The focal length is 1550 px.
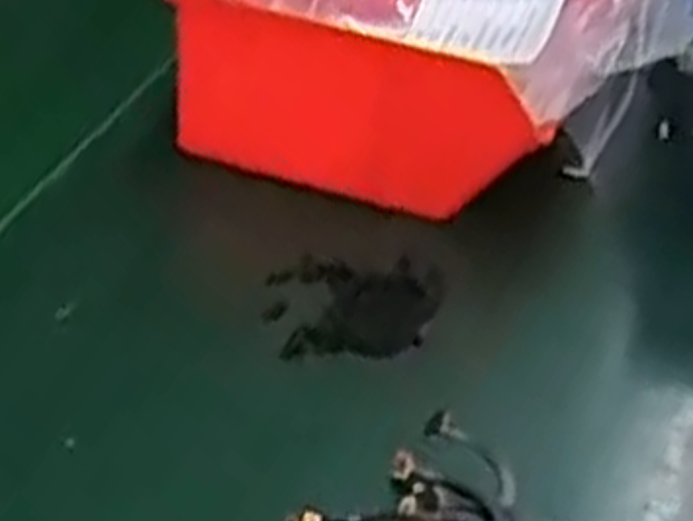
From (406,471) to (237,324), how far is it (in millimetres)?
83

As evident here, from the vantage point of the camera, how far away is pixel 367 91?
464 mm

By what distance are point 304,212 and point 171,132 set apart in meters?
0.056

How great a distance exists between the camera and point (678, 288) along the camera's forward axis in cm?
54.5

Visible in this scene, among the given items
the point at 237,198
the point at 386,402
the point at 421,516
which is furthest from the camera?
the point at 237,198

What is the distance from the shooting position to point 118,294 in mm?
465

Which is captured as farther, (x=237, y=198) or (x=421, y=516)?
(x=237, y=198)

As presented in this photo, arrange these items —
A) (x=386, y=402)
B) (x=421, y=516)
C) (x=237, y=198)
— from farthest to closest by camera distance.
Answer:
(x=237, y=198) → (x=386, y=402) → (x=421, y=516)

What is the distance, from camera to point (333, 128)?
47.7cm

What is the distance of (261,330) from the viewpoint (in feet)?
1.514

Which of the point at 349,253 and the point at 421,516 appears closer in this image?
the point at 421,516

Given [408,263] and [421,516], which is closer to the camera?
[421,516]

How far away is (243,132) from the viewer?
493mm

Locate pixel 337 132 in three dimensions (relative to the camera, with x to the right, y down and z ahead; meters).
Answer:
(-0.003, -0.039, 0.478)

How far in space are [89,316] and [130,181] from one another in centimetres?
5.3

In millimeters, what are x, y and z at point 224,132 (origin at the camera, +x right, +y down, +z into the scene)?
(-39, -41, 498)

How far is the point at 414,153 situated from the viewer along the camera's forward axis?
474mm

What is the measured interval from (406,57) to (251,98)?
0.056 meters

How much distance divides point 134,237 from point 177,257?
1.5 centimetres

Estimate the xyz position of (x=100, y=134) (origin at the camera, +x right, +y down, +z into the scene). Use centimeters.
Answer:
(-7.8, -4.0, 49.2)

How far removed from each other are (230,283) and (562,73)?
12.1cm

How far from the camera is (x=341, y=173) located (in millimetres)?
490

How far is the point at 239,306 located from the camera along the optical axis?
0.467 meters
